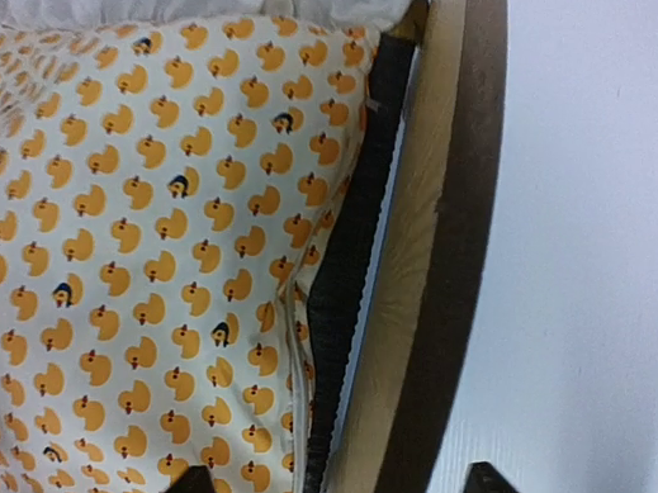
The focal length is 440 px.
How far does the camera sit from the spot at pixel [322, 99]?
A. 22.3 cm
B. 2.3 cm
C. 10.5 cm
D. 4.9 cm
A. 22.3 cm
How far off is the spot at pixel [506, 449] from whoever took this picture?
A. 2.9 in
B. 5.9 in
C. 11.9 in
C. 11.9 in
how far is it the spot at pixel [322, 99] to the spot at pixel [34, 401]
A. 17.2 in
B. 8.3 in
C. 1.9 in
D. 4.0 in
B. 8.3 in
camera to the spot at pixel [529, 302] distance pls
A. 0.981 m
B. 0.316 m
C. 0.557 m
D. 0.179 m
B. 0.316 m
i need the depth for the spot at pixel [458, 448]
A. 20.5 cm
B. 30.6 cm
B. 30.6 cm
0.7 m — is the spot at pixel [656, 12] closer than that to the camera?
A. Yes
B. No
A. Yes
